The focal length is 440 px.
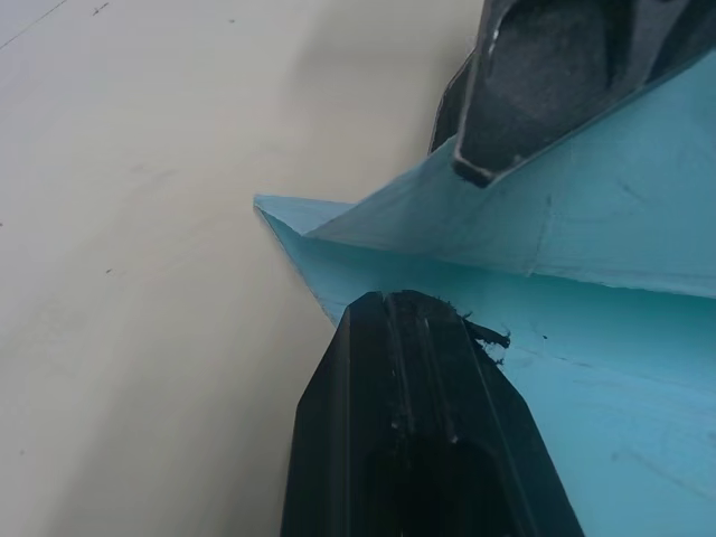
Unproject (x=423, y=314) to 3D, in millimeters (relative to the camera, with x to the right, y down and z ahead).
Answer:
(11, 8, 73)

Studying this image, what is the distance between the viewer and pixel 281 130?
0.439ft

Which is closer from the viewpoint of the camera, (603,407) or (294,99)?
(603,407)

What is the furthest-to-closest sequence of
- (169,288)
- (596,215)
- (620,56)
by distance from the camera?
(169,288)
(596,215)
(620,56)

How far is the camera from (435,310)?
7.5 centimetres

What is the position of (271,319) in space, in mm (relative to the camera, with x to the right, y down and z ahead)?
(-20, 12, 100)

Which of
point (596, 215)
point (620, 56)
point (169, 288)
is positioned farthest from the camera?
point (169, 288)

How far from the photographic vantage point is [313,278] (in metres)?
0.099

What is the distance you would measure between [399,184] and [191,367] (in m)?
0.059

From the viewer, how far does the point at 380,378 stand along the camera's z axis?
0.202 feet

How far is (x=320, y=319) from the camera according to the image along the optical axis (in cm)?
9.7

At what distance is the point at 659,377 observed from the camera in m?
0.085

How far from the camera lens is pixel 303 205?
114 millimetres

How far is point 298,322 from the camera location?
98 mm

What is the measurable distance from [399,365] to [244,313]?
0.050 metres

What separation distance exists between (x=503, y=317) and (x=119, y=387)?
0.272 feet

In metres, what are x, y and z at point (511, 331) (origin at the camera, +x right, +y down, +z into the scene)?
(0.031, 0.013, 0.089)

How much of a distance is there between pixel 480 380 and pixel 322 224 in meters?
0.053

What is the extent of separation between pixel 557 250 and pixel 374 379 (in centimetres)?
4.7

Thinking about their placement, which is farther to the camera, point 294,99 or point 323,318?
point 294,99

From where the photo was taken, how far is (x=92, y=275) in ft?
0.364

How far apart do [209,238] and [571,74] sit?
0.089 meters
